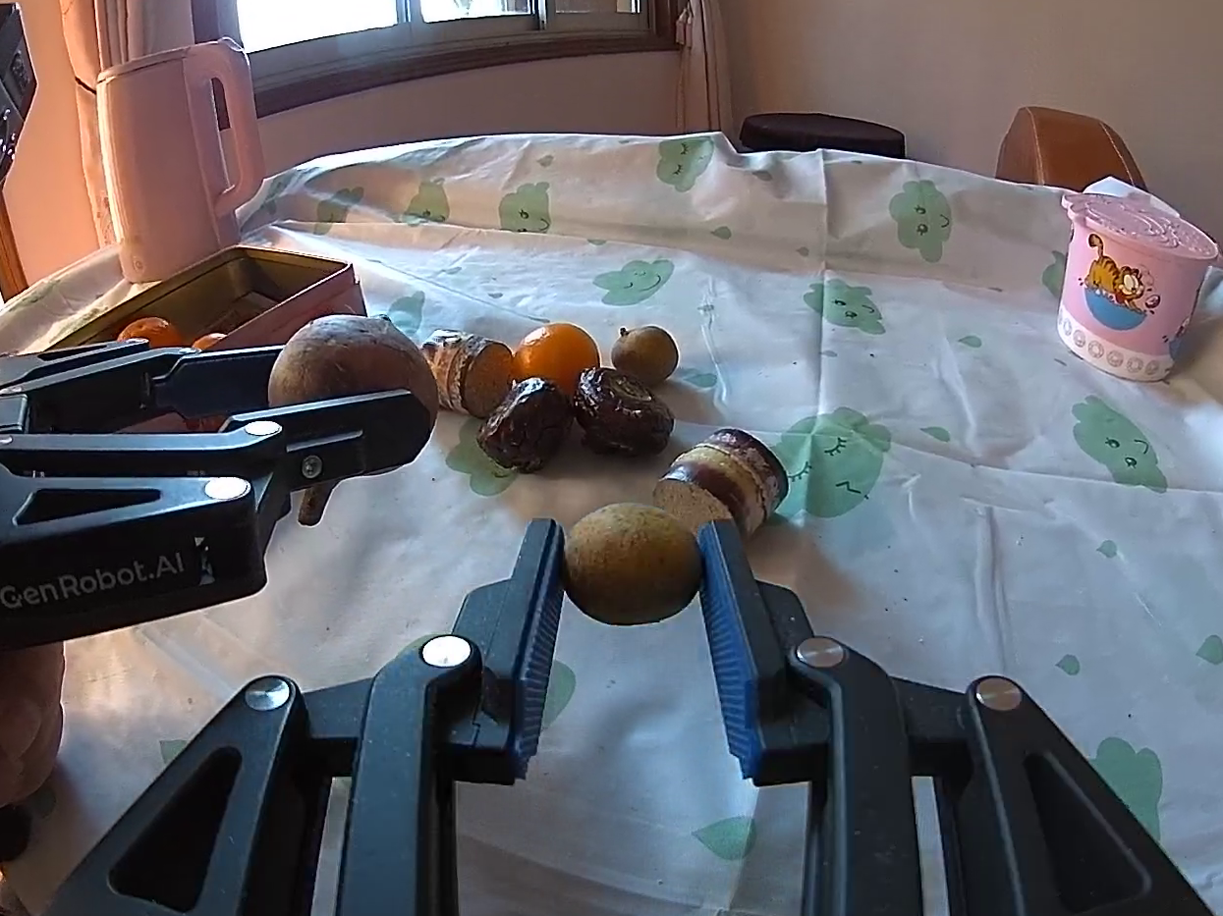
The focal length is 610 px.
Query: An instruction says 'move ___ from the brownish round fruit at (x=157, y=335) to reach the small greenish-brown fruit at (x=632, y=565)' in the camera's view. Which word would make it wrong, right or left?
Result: Left.
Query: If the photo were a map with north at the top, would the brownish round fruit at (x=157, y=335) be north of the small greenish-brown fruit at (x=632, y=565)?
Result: Yes.
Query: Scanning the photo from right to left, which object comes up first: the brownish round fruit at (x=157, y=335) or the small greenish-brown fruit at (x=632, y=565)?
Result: The small greenish-brown fruit.
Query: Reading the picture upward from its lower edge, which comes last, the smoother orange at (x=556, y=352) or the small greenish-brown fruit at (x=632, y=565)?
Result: The smoother orange.
